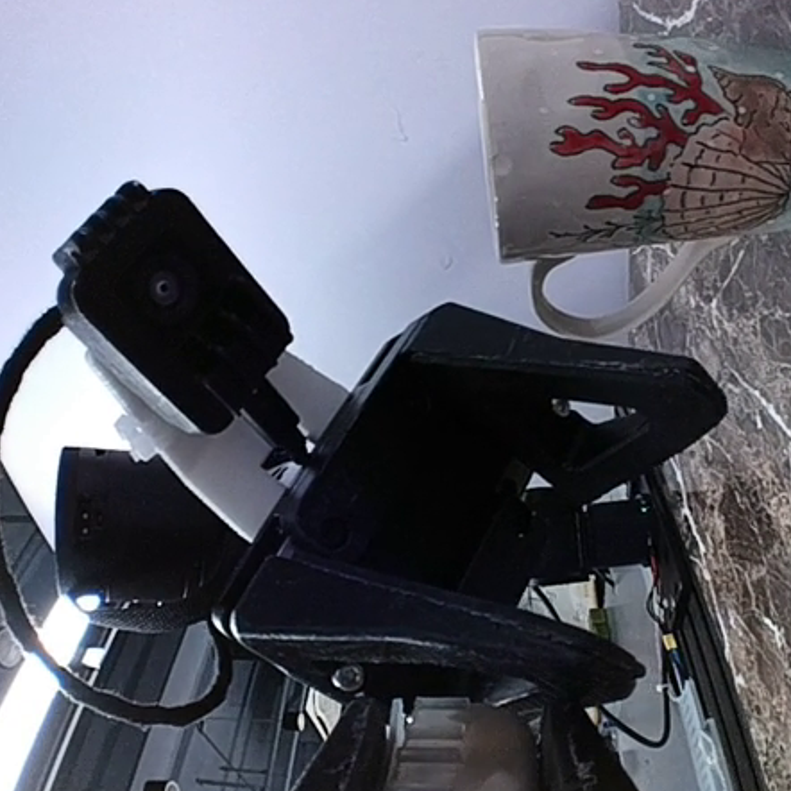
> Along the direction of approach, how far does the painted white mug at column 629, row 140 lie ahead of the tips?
Approx. 0.138 m.
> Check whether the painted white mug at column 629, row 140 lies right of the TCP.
Yes.
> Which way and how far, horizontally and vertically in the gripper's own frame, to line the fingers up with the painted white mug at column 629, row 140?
Right: 0.053 m, then up: 0.090 m.
